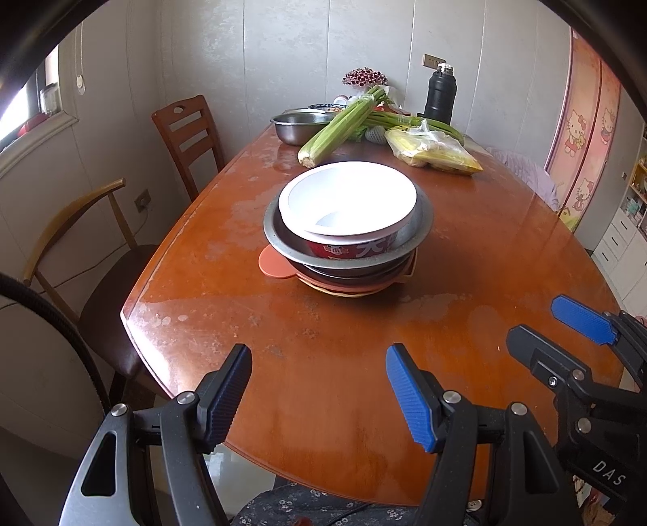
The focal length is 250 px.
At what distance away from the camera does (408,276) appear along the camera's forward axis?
21.0 centimetres

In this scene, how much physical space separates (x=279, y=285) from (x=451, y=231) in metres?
0.247

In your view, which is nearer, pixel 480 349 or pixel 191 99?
pixel 480 349

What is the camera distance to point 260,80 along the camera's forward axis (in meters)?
0.868

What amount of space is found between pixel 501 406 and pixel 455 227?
255mm

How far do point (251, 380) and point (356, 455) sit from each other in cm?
9.4

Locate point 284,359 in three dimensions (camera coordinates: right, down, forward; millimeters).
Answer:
(-29, 59, 186)

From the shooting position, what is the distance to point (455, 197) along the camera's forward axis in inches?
15.15

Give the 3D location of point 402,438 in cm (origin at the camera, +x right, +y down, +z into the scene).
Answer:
(5.8, 11.0, 14.4)

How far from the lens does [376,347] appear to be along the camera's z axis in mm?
194

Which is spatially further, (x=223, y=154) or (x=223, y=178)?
(x=223, y=154)

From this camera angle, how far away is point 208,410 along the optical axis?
0.068 meters

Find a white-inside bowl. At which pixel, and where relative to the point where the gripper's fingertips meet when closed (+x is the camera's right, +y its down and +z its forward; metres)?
[352, 202], offset (0.031, -0.113, 0.103)

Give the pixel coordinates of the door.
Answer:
[578,134]

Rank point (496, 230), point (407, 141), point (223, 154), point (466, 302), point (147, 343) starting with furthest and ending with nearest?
point (223, 154) → point (407, 141) → point (496, 230) → point (466, 302) → point (147, 343)

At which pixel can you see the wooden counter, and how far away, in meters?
[364,384], 0.173 meters

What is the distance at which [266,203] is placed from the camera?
340 mm

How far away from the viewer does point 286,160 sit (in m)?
0.458

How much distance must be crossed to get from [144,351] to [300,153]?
39.5cm

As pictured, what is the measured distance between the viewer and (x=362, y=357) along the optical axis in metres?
0.188

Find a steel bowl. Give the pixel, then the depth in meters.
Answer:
(421, 227), 0.175 meters
